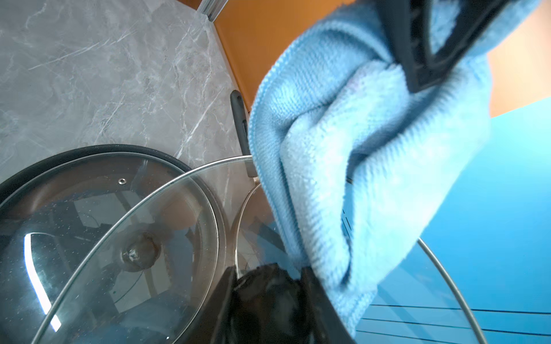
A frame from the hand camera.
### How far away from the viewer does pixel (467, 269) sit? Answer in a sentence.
Its depth is about 37.9 centimeters.

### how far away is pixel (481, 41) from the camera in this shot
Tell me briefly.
Roughly 7.1 centimeters from the viewpoint.

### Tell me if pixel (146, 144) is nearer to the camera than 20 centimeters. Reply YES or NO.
NO

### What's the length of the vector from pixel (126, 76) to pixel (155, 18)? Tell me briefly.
Straight line: 19.3 centimeters.

